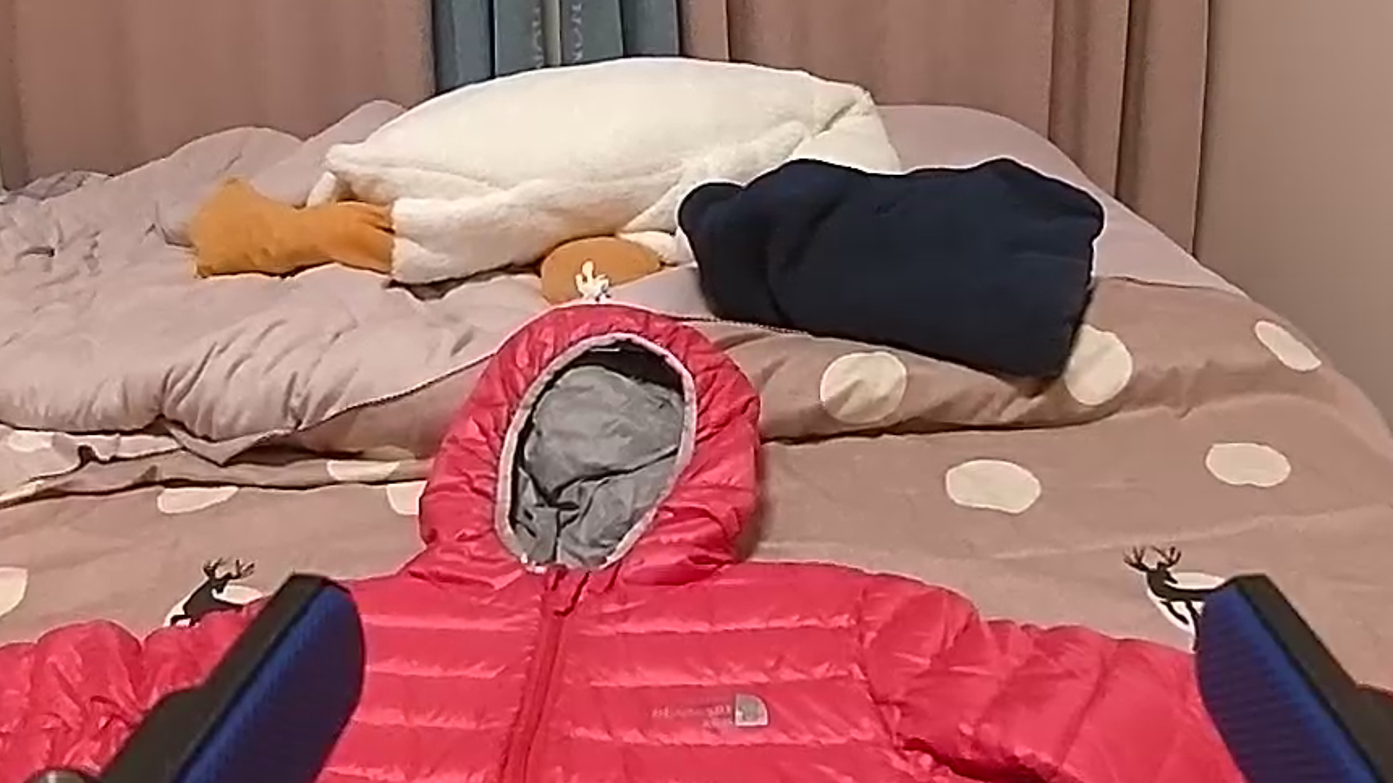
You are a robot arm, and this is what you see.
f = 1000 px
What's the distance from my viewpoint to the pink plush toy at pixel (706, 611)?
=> No pink plush toy in view, so I can't say.
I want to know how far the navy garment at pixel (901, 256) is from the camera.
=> 74.0 cm
